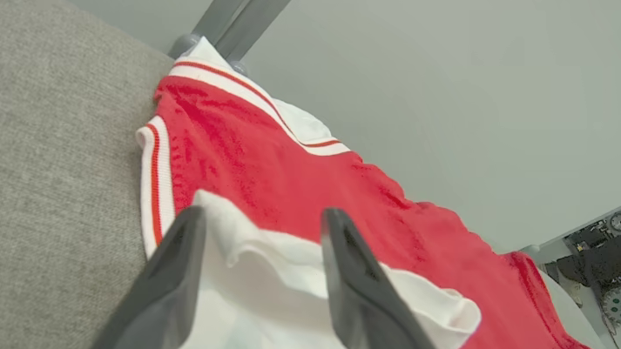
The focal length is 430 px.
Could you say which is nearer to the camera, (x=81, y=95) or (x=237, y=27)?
(x=81, y=95)

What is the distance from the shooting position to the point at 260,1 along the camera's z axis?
54.6cm

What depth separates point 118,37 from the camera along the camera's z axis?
0.241 meters

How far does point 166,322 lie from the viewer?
0.072 metres

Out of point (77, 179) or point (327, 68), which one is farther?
point (327, 68)

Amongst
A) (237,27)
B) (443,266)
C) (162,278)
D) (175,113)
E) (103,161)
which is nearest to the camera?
(162,278)

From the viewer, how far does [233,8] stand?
0.546m

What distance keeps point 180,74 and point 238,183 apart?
7.0 centimetres

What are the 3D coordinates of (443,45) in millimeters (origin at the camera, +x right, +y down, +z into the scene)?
(187, -184, 652)

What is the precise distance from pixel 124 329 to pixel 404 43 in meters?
0.626

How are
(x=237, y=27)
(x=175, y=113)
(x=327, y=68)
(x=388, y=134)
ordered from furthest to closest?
(x=388, y=134) > (x=327, y=68) > (x=237, y=27) > (x=175, y=113)

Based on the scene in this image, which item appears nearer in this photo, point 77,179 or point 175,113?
point 77,179

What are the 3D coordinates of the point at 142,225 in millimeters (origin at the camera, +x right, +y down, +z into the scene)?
(-65, 20, 157)

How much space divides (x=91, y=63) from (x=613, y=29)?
749 millimetres

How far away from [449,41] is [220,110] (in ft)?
1.669

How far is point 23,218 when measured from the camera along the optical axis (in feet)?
0.414

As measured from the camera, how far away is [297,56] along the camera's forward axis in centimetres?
61.4

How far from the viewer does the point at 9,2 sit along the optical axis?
187 millimetres

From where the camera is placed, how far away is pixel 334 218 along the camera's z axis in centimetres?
10.2

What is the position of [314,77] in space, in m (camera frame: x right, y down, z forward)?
(0.005, -0.144, 0.648)

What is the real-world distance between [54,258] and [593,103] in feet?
2.927

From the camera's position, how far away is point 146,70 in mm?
236

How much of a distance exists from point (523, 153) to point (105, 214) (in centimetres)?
87.0
